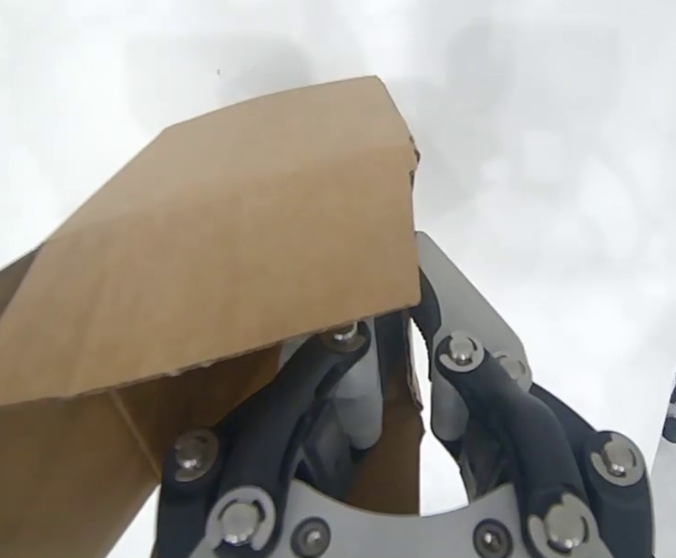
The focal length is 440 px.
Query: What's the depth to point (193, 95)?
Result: 17.8 centimeters
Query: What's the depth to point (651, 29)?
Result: 15.7 centimeters
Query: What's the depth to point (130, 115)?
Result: 18.3 centimeters
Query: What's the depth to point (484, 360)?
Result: 8.8 centimeters
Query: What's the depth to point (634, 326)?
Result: 21.9 centimeters
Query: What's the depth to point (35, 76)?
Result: 17.7 centimeters
